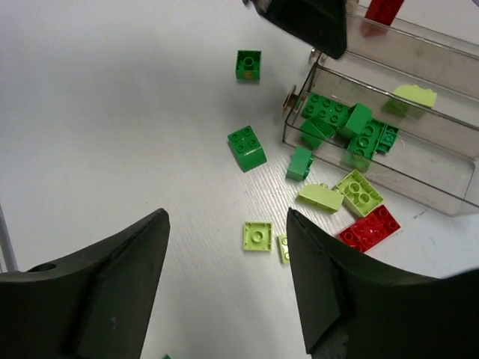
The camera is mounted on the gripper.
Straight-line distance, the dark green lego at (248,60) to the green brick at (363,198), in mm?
227 millimeters
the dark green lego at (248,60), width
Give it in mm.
32 millimeters
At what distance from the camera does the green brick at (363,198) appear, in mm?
340 millimeters
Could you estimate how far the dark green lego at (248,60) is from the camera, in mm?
384 millimeters
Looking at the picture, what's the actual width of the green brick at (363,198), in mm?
48 millimeters
